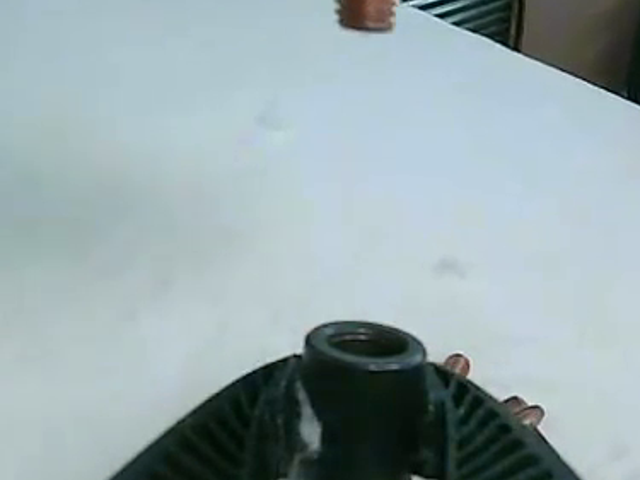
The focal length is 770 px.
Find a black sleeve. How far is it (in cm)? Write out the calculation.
Position in the image: (357, 433)
Opposite edges: (297, 442), (415, 461)
Size in the image = √((415 - 297)² + (461 - 442)²) = 120 px
Physical size ≈ 2.0 cm
Distance = focal length × physical size / size in the image = 770 × 2.0 / 120 = 12.8 cm
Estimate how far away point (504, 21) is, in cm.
149.7
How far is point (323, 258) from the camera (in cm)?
32.8
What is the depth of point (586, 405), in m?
0.280
